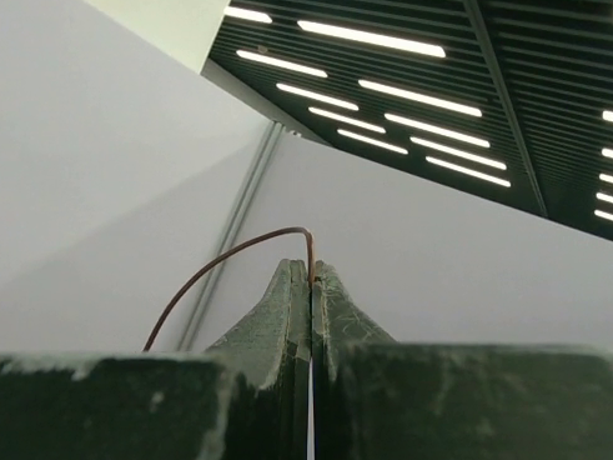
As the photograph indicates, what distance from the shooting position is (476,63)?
3.233m

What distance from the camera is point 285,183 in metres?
1.160

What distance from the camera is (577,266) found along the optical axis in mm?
850

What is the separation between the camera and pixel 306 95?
5284 mm

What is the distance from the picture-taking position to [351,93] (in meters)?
4.681

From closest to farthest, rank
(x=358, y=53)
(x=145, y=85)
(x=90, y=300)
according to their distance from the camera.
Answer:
(x=145, y=85) < (x=90, y=300) < (x=358, y=53)

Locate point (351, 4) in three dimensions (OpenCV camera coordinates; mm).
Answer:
(303, -1518, 3233)

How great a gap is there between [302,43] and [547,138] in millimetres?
2141

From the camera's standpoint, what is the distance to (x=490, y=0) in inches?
100.40

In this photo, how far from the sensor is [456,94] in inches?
149.46

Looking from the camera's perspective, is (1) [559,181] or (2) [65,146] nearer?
(2) [65,146]

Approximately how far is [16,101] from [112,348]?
1.804ft

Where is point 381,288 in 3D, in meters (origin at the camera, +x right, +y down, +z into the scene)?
(0.154, 0.118, 1.006)

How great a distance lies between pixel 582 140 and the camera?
3536 millimetres

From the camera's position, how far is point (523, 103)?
135.08 inches

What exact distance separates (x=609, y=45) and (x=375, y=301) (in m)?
2.333

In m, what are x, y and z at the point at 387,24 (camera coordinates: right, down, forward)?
(0.556, -1.407, 3.289)

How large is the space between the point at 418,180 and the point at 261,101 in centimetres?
522.2

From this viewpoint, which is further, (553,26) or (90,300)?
(553,26)

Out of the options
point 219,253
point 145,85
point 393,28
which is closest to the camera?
point 145,85

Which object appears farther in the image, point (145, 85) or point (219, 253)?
point (219, 253)

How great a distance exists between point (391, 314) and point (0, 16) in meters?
0.815

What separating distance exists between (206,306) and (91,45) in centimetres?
64.7
